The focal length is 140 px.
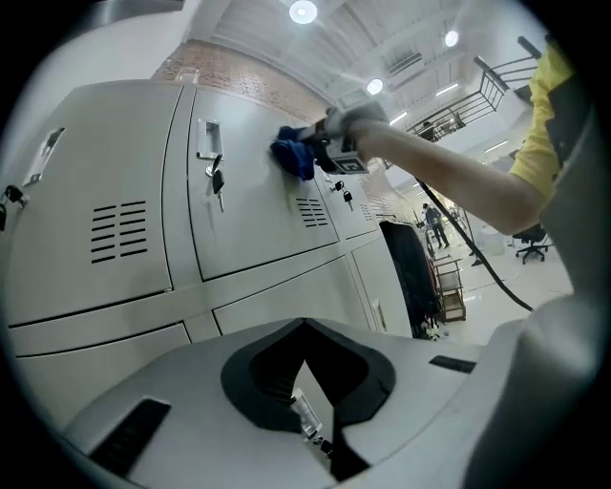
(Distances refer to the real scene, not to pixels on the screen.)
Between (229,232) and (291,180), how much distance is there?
0.170 metres

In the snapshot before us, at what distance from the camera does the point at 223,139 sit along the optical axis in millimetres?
193

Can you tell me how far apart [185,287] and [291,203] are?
7.86 inches

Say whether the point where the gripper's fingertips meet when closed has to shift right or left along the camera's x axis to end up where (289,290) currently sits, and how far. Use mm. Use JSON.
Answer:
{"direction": "left", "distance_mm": 31}

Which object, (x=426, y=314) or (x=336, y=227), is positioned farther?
(x=426, y=314)

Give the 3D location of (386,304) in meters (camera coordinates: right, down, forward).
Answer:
(0.236, 0.177, 0.377)

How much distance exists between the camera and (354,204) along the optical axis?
1.431ft

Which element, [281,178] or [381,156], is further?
[281,178]

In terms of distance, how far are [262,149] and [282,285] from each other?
253mm

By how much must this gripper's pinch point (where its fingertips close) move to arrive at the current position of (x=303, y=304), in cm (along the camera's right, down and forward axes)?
(-1.3, 3.3, 8.8)

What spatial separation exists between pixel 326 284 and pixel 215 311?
17.2 centimetres

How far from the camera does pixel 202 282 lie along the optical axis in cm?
12.7

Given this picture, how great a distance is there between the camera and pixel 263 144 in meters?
0.252

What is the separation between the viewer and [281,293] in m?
0.182

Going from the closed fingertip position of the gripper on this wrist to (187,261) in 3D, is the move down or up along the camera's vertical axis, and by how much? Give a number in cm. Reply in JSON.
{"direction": "up", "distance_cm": 3.6}

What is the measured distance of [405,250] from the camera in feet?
3.766

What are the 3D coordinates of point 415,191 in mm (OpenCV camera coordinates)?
(4389, -2131, 4782)

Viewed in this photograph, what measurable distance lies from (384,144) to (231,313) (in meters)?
0.312

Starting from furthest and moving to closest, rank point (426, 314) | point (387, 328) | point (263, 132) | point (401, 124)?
point (401, 124) → point (426, 314) → point (387, 328) → point (263, 132)

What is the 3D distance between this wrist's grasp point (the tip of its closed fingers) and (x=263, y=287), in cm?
8.5

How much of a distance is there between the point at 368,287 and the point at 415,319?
1.212m

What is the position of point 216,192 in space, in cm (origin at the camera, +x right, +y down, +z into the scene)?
(-10.0, -5.8, 13.9)

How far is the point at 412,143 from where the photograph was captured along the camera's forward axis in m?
0.161

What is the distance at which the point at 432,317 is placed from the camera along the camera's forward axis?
103.7 centimetres

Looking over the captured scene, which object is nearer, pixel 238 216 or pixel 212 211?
pixel 212 211

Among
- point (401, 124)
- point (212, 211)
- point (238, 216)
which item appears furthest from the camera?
point (401, 124)

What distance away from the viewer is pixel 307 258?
23.4 cm
